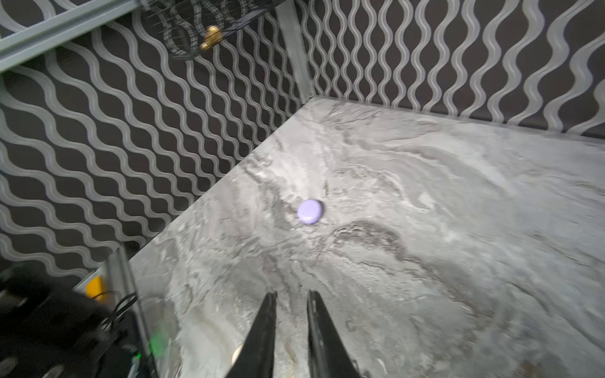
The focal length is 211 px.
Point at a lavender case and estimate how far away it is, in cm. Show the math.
Pixel: (309, 212)
Endpoints: (297, 212), (322, 212)
Size in the image = 322 - 297 = 25 px
True size: about 5.0 cm
Depth = focal length * true size / size in the image = 211 * 5.0 / 25 = 42.2 cm
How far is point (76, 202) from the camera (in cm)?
46.0
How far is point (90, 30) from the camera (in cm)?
37.5
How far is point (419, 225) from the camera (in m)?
0.346
